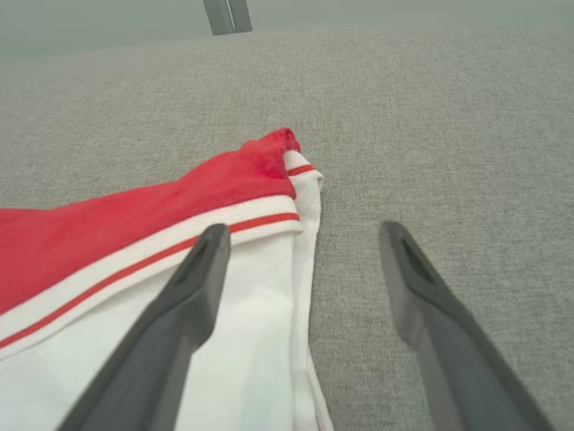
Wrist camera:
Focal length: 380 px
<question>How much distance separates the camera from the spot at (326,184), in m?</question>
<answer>0.195m</answer>
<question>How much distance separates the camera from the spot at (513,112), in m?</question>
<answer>0.217m</answer>
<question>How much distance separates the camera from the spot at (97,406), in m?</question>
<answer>0.060m</answer>
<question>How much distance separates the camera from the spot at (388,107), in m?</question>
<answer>0.233m</answer>
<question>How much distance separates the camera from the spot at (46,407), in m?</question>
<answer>0.145m</answer>
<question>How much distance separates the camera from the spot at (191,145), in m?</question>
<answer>0.230m</answer>
